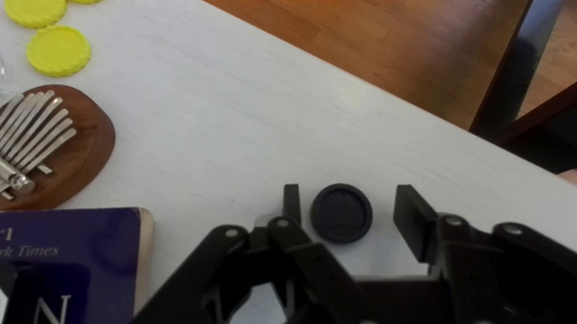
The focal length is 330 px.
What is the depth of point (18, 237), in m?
0.131
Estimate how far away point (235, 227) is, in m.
0.118
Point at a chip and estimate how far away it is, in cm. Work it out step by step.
Pixel: (341, 214)
Edge pixels: (310, 213), (372, 213)
Size in the image = 372 - 310 = 62 px
Real size ≈ 3.2 cm
Distance = focal length × real size / size in the image = 330 × 3.2 / 62 = 17.0 cm
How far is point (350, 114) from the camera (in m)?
0.195
